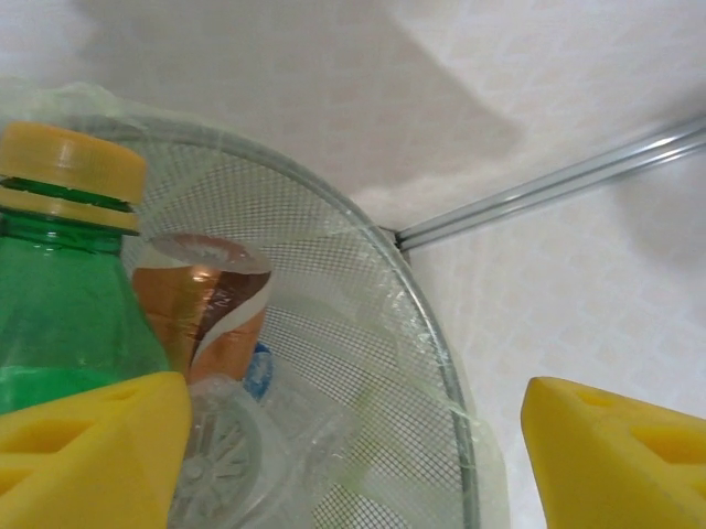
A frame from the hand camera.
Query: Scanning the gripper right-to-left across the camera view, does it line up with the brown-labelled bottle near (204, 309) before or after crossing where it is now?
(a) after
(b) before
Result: (a)
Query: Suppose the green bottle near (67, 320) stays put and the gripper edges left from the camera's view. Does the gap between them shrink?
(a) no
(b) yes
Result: (b)
